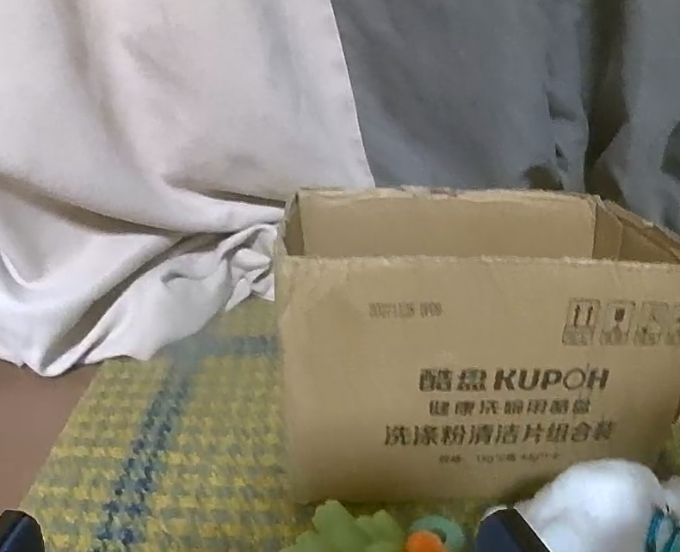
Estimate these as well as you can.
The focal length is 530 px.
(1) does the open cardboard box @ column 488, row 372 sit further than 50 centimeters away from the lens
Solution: no
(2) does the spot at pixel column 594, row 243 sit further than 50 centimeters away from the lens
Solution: no
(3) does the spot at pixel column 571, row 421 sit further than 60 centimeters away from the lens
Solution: no
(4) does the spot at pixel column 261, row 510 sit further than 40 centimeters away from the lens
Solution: no
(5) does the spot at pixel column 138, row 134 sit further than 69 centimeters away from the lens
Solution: no
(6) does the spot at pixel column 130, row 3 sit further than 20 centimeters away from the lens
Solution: yes
